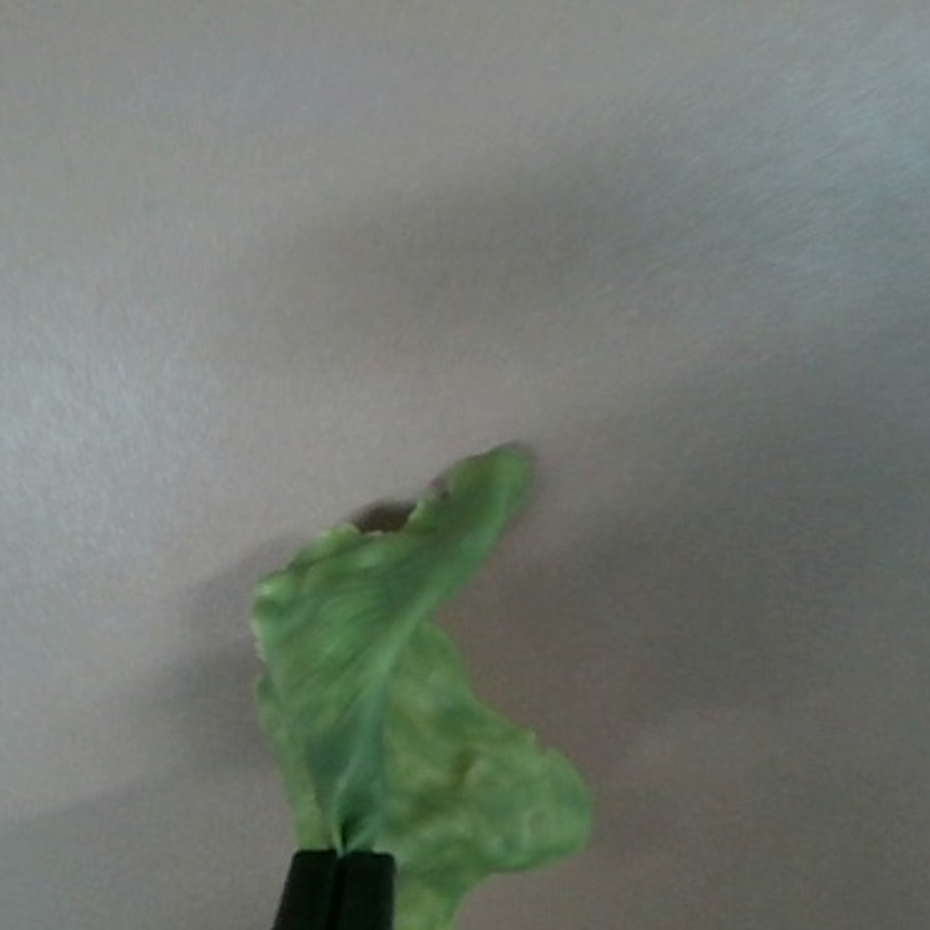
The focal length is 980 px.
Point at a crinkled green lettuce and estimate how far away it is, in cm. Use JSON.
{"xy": [408, 770], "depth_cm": 18.3}
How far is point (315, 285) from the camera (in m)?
0.209
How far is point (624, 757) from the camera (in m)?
0.234
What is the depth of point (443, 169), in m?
0.206
